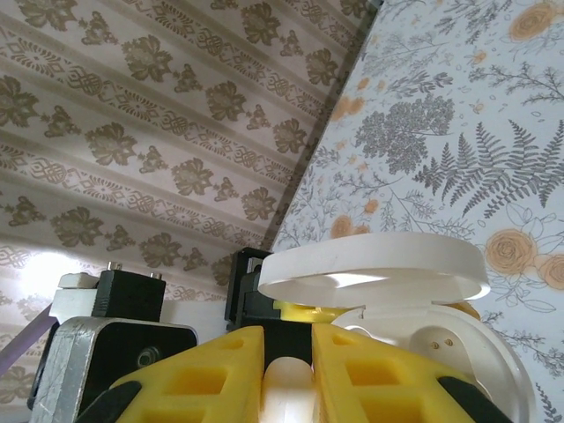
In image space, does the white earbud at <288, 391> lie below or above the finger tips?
below

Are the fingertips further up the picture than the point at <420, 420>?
yes

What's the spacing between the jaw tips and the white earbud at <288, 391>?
roughly 0.012m

